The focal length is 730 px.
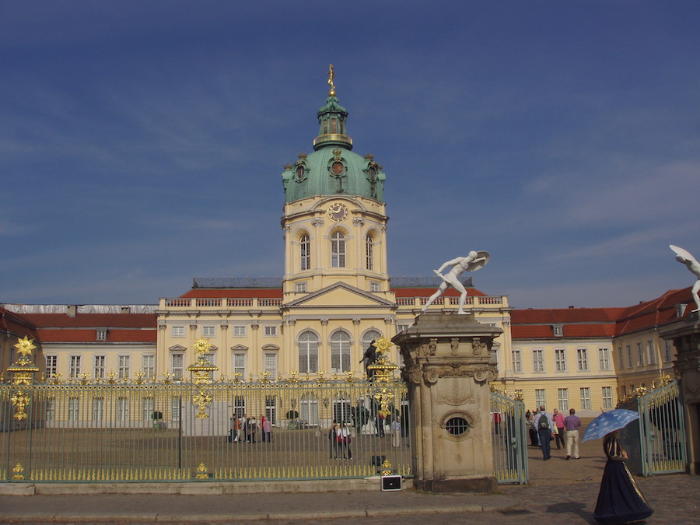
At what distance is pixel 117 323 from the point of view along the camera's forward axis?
6353cm

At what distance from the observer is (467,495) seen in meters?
16.2

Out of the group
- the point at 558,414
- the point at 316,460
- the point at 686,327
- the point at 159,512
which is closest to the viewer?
the point at 159,512

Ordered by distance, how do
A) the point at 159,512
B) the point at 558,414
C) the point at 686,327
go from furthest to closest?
the point at 558,414
the point at 686,327
the point at 159,512

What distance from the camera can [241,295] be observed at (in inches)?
2613

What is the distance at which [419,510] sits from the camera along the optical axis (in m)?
14.7

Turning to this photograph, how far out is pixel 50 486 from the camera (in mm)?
16875

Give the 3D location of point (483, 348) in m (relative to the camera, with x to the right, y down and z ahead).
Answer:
(3.14, 2.02, 17.14)

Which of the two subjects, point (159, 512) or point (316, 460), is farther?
point (316, 460)

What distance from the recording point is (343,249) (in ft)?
195

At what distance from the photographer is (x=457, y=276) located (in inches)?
725

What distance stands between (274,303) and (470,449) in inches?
1740

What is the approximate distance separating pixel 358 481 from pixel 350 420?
5.57 ft

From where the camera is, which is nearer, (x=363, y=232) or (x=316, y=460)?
(x=316, y=460)

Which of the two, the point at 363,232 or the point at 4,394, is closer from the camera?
the point at 4,394

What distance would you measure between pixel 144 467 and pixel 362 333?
3914 centimetres

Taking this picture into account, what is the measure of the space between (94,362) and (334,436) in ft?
153

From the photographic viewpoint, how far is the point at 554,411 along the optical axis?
103ft

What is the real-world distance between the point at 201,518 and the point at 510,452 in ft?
26.1

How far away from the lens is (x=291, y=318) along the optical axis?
56406 millimetres

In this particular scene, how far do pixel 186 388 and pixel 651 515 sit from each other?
35.8 ft

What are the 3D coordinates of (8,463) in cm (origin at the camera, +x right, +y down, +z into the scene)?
(-801, 470, 1705)

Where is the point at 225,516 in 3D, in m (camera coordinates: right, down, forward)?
(-2.44, 5.01, 14.33)
